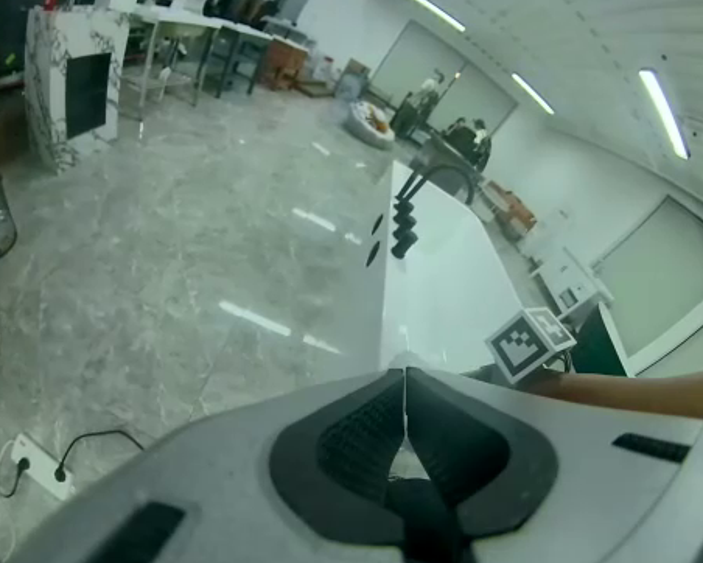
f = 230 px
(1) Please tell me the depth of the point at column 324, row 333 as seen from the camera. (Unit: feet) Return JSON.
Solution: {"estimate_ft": 3.5}
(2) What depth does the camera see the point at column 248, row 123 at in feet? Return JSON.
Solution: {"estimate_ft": 6.4}
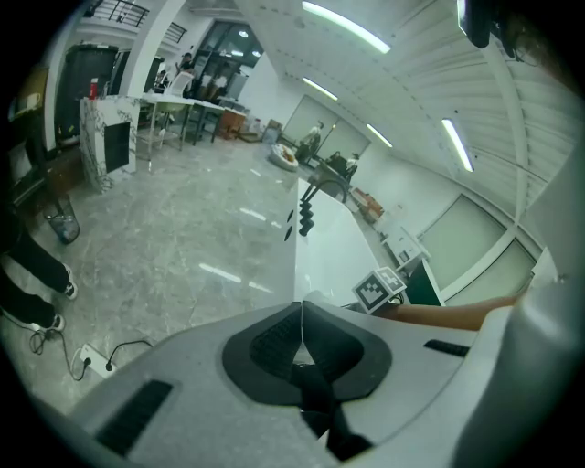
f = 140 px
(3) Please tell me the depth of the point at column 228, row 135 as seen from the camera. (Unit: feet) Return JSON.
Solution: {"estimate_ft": 9.7}
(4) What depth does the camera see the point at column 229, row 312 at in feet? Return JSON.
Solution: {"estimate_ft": 2.5}
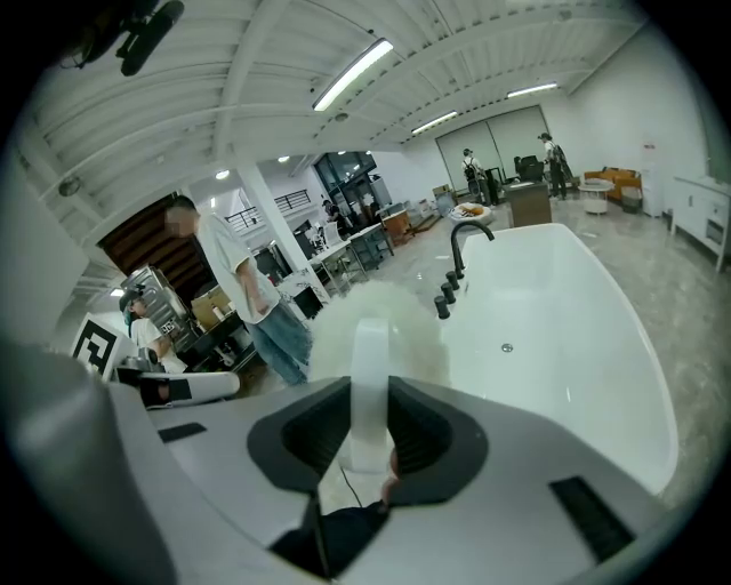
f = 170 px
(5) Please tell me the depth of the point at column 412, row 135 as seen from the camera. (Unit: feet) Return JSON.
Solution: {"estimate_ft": 13.8}
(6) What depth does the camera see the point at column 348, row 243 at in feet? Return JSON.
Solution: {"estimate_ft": 9.0}
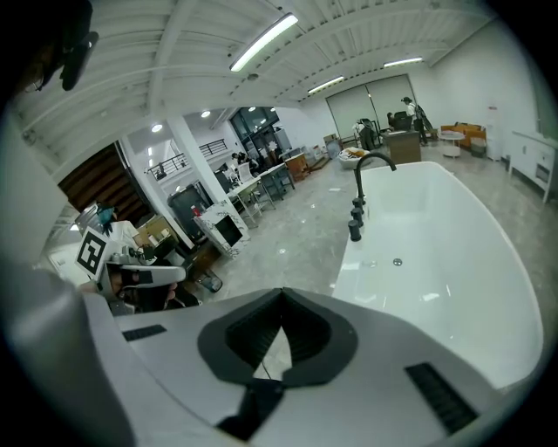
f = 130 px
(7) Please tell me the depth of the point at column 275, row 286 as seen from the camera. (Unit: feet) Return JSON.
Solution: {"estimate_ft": 3.9}
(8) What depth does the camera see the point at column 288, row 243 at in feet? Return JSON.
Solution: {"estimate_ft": 5.5}
